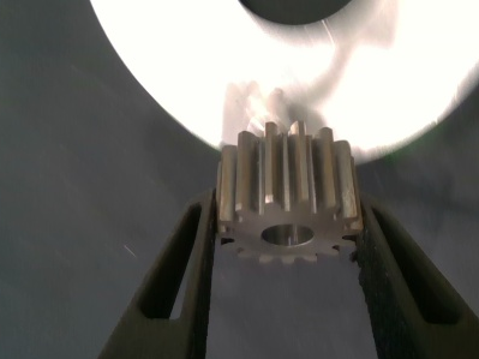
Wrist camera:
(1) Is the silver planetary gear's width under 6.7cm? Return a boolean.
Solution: True
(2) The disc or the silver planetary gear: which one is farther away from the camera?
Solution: The disc
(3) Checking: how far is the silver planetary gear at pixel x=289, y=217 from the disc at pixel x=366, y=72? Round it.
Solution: About 7cm
